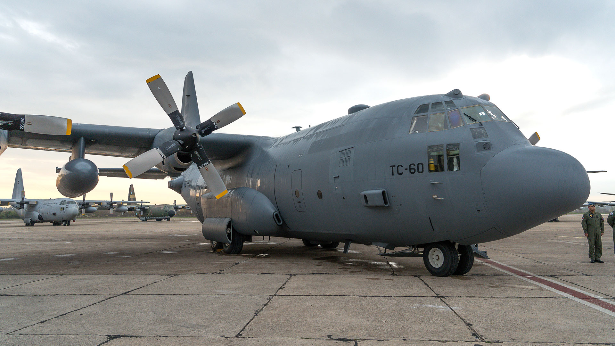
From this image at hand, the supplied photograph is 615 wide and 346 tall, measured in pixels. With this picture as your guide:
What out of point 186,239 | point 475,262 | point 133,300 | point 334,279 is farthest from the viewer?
point 186,239

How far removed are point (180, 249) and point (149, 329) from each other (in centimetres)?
1204

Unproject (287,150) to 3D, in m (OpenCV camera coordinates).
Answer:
(-0.65, -0.74, 12.11)

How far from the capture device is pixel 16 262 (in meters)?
12.1

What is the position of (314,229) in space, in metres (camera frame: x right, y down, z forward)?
(0.20, 1.66, 10.70)

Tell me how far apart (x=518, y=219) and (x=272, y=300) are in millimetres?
4735

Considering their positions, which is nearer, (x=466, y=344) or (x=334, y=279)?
(x=466, y=344)

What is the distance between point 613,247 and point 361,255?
482 inches

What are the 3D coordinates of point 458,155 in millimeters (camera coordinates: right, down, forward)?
(3036, -344, 7332)

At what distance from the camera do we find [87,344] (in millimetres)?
4117

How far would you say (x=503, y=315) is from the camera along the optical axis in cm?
518

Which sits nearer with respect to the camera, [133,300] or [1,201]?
[133,300]

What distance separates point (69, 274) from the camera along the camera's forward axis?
941 centimetres

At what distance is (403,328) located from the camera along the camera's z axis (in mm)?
4641

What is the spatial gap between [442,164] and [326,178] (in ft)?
10.6

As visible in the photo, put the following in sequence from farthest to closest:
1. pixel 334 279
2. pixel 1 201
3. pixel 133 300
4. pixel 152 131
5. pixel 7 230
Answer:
pixel 1 201 > pixel 7 230 > pixel 152 131 > pixel 334 279 > pixel 133 300

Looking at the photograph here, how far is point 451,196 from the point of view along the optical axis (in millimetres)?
7301

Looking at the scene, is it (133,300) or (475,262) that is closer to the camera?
(133,300)

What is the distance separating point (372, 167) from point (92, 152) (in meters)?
12.2

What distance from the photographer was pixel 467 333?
4.38 m

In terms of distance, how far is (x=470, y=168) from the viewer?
7145mm

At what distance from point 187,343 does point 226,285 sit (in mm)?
3410

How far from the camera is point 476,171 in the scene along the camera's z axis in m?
7.07
